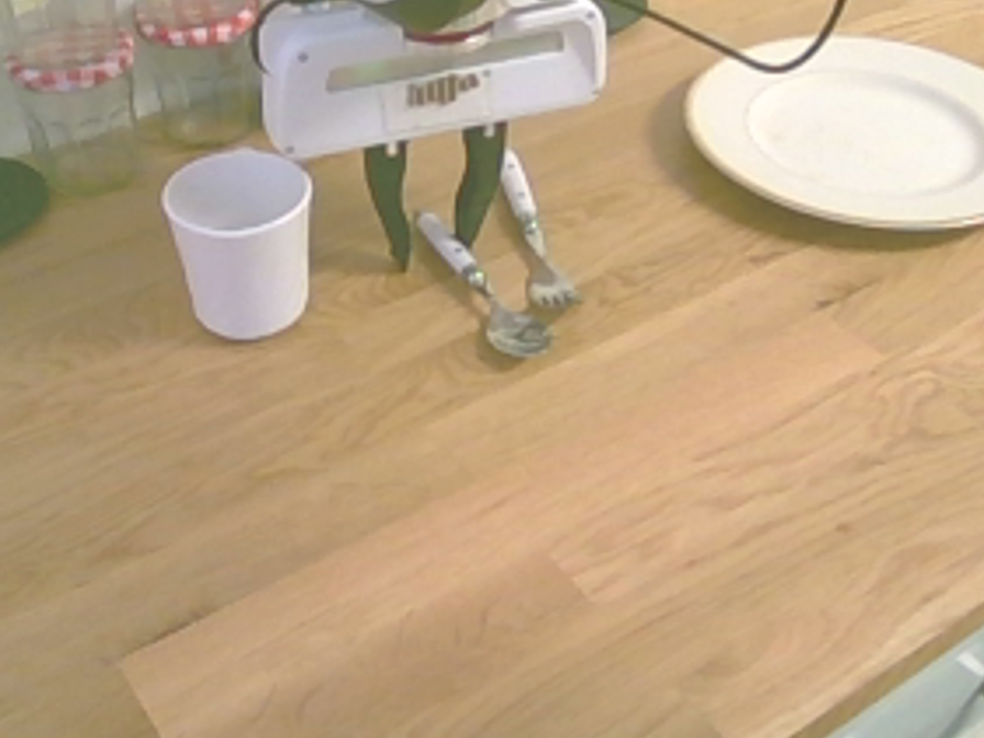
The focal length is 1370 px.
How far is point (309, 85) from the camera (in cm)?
73.7
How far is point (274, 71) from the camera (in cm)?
73.3
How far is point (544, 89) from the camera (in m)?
0.79
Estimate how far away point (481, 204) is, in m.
0.83
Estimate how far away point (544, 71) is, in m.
0.79
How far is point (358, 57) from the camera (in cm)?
73.9
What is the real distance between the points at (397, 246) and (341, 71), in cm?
13.1
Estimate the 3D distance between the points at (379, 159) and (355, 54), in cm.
7.5
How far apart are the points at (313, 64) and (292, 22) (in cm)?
2.5
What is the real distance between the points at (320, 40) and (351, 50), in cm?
1.9
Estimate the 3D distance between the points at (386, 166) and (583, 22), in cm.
13.8
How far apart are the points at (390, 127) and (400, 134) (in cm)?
0.9
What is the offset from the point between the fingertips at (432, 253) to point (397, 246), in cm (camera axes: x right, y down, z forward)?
-2.1, -0.4, -2.8
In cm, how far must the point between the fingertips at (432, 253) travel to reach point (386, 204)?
6.2
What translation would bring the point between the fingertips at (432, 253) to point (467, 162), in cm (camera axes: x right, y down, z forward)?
2.1, -5.4, -3.3
